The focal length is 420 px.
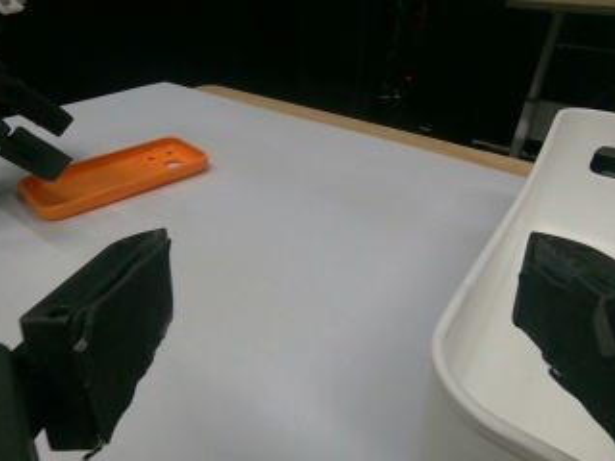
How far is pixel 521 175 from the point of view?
415mm

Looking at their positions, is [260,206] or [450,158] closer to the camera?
[260,206]

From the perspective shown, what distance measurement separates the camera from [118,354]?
6.9 centimetres

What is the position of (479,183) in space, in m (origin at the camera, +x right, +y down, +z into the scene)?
(0.163, -0.045, 0.397)

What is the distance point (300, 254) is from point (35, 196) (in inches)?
9.03

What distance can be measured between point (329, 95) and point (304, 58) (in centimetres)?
16.2

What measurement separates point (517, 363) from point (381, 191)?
19.8 centimetres

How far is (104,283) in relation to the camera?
0.068 meters

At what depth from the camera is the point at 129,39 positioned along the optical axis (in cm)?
123.8

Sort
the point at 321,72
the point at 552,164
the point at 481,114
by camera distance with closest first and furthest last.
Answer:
the point at 552,164 → the point at 321,72 → the point at 481,114

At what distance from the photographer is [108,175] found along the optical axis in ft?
1.248

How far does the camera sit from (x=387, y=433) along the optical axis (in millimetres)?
183

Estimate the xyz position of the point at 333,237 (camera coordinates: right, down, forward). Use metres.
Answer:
(0.019, 0.005, 0.312)

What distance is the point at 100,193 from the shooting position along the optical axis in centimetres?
33.3

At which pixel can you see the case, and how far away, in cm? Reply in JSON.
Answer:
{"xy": [116, 173], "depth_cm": 38.6}

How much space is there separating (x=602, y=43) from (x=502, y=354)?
1687mm

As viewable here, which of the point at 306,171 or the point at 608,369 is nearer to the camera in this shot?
the point at 608,369

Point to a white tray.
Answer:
(481, 317)

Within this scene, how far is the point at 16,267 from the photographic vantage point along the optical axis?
0.270 meters
